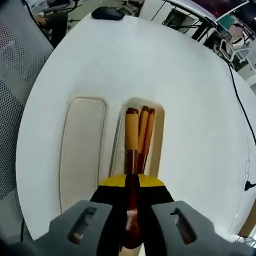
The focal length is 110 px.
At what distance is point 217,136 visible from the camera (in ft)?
0.59

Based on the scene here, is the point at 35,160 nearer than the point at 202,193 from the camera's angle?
Yes

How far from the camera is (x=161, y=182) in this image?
88mm

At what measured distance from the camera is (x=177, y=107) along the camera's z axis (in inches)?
6.75

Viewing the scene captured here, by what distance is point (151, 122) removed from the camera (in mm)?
144

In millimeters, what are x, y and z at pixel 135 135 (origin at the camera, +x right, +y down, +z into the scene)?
(9, 9, 131)

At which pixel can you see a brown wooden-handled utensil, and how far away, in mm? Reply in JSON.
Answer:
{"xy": [132, 133], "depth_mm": 130}

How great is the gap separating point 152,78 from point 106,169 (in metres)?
0.16

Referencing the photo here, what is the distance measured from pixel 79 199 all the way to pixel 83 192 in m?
0.01

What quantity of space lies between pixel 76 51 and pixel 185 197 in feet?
1.06

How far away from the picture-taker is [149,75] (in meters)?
0.17

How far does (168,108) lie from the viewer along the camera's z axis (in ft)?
0.55

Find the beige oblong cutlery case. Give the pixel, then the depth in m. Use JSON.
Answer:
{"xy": [155, 133], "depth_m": 0.139}

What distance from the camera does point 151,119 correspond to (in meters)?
0.14

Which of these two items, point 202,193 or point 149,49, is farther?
point 149,49

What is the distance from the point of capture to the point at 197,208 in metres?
0.14

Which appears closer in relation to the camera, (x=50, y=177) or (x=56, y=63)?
(x=50, y=177)

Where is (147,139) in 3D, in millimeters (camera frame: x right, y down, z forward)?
(24, 15, 138)

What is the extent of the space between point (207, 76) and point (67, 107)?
1.053 feet
